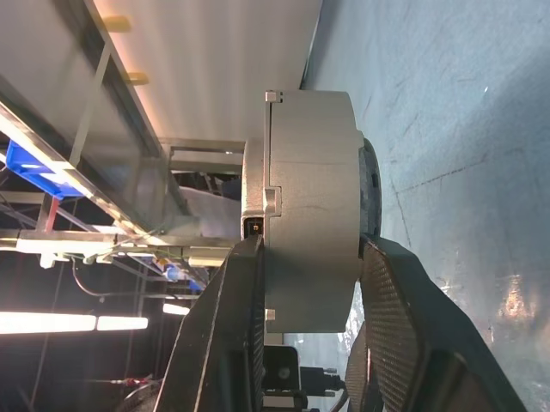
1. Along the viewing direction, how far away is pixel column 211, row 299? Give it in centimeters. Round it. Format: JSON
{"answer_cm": 7}
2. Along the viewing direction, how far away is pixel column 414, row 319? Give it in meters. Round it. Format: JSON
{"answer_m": 0.06}
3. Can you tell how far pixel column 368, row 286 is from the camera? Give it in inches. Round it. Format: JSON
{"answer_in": 3}
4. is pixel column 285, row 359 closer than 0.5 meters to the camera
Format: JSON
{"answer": true}
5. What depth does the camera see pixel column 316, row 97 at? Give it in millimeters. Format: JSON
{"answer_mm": 110}
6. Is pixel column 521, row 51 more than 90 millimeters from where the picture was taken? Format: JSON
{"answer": true}
